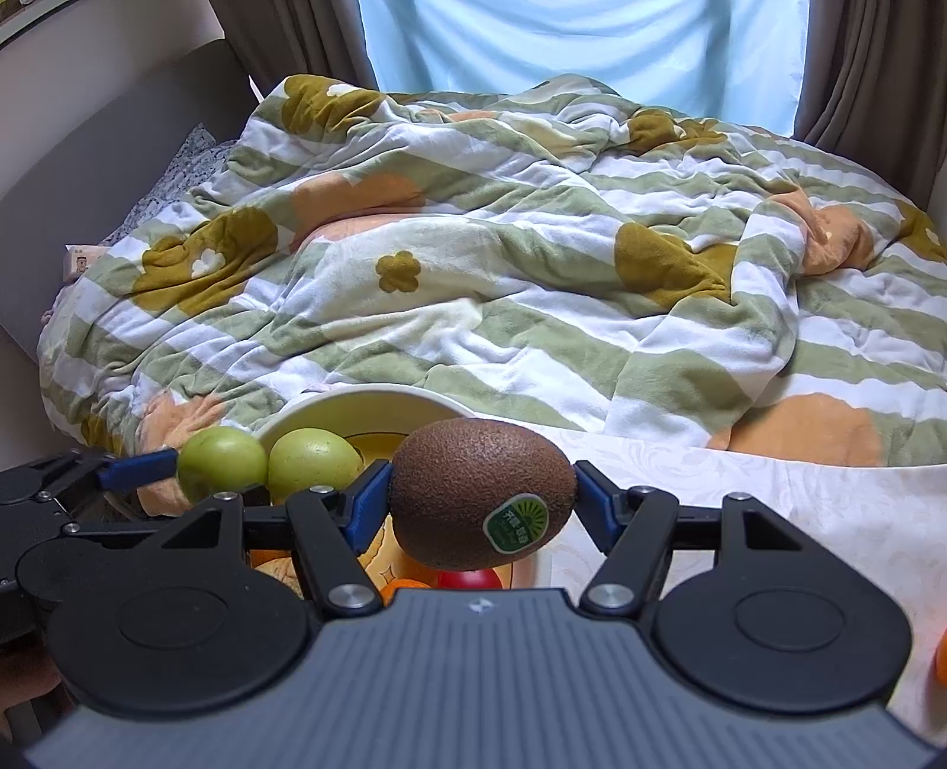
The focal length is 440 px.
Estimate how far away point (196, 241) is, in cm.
70.3
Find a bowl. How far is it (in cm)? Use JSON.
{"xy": [373, 417], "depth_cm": 25.4}
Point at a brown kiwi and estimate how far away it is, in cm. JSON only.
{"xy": [478, 492], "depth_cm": 11.3}
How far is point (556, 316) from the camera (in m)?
0.544
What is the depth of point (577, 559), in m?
0.207
